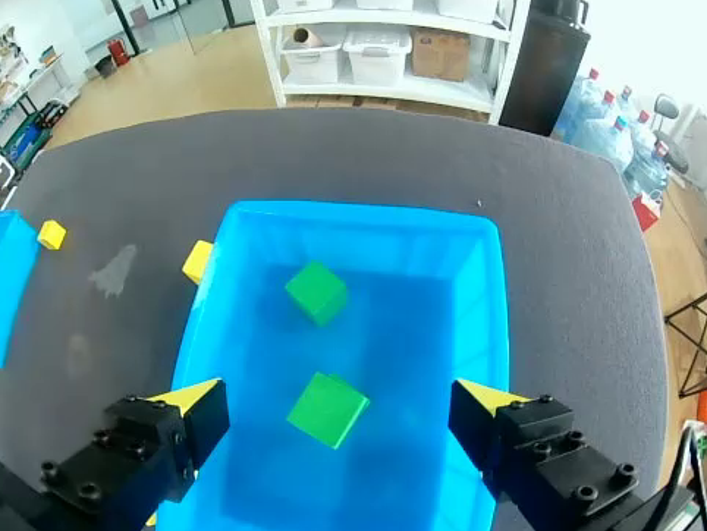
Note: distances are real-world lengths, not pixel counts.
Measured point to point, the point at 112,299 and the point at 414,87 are 147.0 cm apart.
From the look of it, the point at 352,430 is 18.2 cm from the camera.
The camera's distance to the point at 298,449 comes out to 17.8 cm.
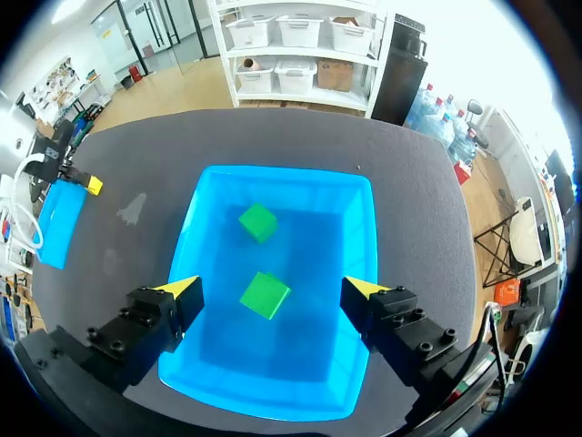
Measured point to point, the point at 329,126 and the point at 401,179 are 15.2 cm apart.
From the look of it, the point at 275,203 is 22.4 cm from the camera.
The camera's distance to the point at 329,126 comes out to 30.5 cm.
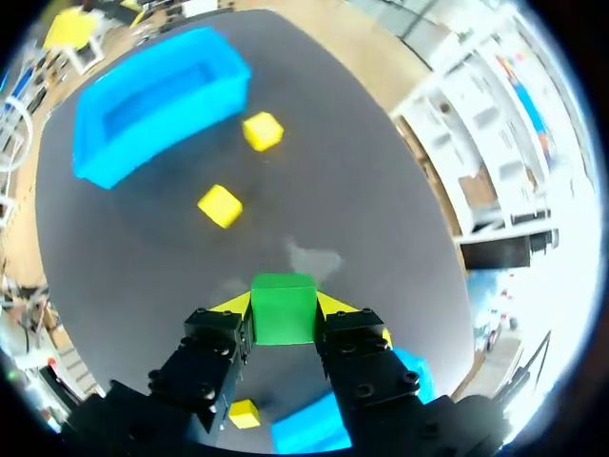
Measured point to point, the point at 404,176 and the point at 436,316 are 23.8 cm apart.
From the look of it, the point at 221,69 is 20.5 cm from the camera.
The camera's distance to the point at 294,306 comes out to 8.4 cm.
